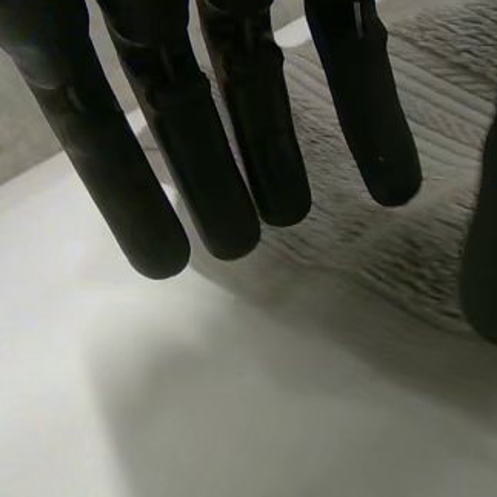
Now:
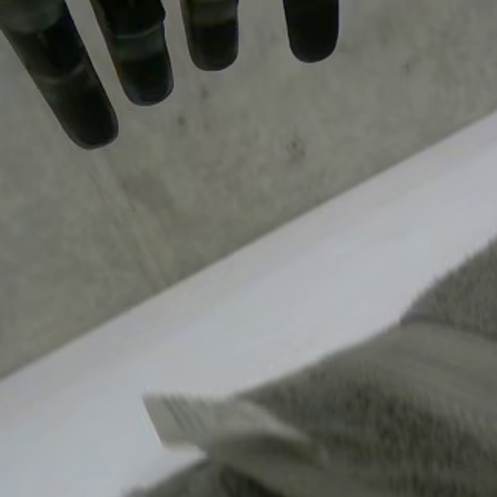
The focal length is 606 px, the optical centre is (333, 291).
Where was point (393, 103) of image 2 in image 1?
out of view
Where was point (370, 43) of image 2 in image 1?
out of view
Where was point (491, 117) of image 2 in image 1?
out of view
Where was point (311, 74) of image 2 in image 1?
out of view
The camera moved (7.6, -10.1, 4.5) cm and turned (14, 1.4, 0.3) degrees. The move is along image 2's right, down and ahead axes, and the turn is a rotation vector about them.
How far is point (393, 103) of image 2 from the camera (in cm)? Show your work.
Same point in image 1: out of view, so can't triangulate
Depth by eye ≈ 78.0 cm
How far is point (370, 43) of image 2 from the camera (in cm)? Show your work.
Same point in image 1: out of view, so can't triangulate
Depth by eye ≈ 75.4 cm
